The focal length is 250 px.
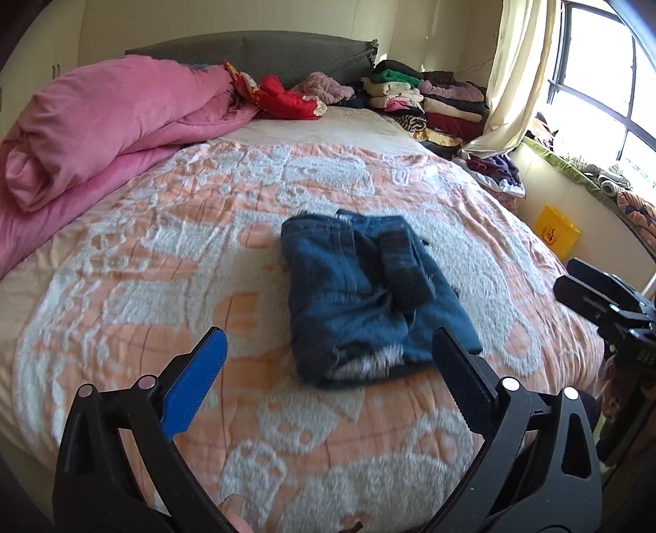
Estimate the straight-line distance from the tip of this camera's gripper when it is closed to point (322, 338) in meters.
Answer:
0.04

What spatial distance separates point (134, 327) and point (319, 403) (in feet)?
0.63

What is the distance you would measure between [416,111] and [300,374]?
1799 millimetres

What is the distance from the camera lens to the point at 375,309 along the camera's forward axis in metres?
0.20

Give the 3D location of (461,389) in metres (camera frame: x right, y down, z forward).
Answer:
(0.050, 0.048, 0.075)

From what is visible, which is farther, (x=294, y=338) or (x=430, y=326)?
(x=430, y=326)

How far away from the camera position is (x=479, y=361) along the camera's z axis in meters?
0.08

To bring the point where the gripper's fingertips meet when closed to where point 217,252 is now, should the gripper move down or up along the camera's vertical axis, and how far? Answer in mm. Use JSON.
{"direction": "up", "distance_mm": 46}

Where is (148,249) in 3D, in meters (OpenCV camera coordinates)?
(-0.234, -0.017, 0.272)

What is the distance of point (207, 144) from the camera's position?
574mm

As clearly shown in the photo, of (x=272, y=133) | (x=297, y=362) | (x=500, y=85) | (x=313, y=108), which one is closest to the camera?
(x=297, y=362)

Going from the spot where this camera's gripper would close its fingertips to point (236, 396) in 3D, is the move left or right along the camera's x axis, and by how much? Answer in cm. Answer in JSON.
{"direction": "left", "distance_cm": 7.2}

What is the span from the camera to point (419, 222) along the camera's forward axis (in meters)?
0.42

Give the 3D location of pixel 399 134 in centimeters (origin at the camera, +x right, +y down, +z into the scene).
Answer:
(33.7, -58.9, 103.0)

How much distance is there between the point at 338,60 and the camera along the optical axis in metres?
1.54

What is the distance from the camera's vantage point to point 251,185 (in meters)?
0.42

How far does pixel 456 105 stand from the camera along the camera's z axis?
142.0cm

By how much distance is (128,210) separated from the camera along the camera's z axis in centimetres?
31.6

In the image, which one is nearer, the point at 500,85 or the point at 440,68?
the point at 500,85

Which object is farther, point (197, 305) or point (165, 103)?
point (165, 103)

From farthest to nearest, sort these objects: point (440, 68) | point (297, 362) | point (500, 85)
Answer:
1. point (440, 68)
2. point (500, 85)
3. point (297, 362)

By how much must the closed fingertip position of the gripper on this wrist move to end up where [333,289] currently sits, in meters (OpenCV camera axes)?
(0.005, -0.012, 0.074)

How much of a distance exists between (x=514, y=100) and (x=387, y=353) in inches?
76.21

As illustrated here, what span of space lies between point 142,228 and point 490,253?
1.818 ft

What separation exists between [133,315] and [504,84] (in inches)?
87.01

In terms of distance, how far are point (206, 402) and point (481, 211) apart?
609mm

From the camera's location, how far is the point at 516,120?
114.5cm
